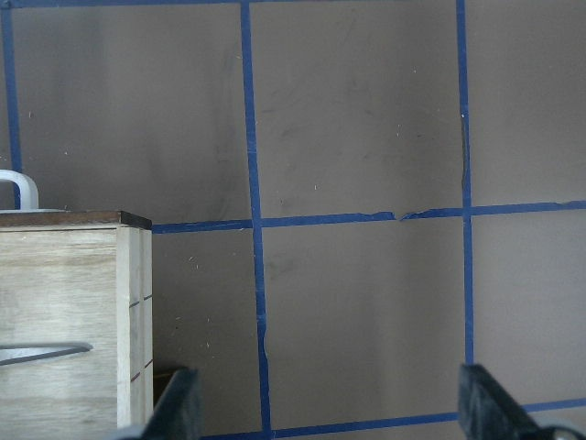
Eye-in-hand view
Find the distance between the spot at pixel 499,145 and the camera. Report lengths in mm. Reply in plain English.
483 mm, roughly.
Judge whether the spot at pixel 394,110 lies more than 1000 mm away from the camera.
no
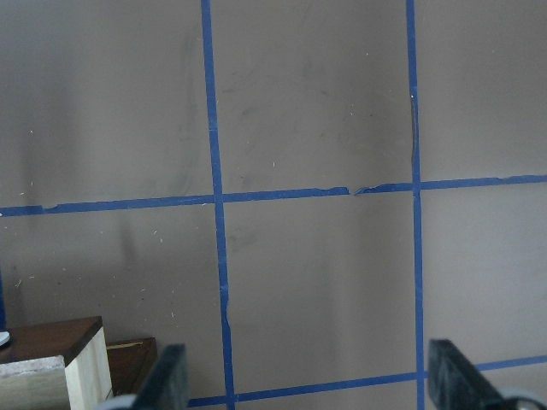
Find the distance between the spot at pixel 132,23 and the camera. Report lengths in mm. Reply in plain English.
428 mm, roughly.
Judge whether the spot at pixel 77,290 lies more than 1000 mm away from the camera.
no
